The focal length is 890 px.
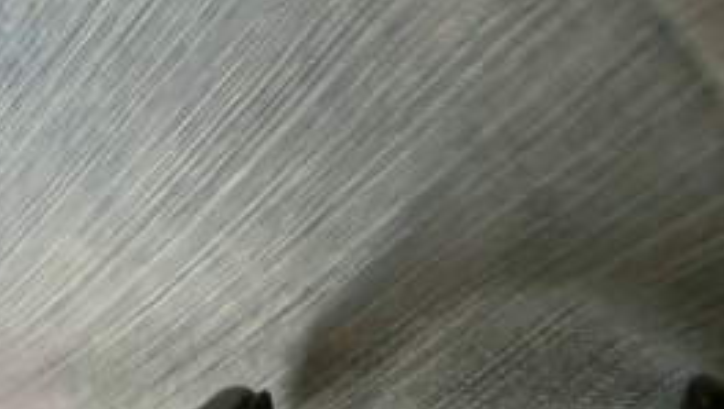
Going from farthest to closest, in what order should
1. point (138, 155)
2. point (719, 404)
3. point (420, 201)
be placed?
point (138, 155)
point (420, 201)
point (719, 404)

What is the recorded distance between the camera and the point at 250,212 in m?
0.12

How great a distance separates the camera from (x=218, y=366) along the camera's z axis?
0.13 m

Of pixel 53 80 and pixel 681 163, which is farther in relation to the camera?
pixel 53 80

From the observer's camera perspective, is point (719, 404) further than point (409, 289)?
No

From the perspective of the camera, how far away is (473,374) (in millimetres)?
108

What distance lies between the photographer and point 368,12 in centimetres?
10.2

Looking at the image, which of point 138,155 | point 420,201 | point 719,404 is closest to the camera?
point 719,404

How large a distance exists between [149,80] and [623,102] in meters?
0.07

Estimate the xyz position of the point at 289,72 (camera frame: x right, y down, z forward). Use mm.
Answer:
(-9, -16, 111)

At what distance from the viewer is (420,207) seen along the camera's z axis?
0.346 ft

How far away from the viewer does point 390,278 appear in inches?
4.36

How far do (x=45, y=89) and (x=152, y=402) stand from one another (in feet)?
0.16

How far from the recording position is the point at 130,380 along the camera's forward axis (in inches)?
5.49

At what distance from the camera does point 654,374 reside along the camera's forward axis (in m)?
0.10

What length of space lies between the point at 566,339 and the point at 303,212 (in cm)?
3.7

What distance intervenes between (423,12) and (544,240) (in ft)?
0.10

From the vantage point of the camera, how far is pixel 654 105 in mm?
87

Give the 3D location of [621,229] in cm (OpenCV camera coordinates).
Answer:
(2.8, 0.3, 9.3)

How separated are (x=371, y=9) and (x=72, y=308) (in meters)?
0.07

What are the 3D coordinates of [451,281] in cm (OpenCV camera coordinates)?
(1.1, 0.9, 10.6)

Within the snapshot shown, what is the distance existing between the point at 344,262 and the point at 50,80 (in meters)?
0.05
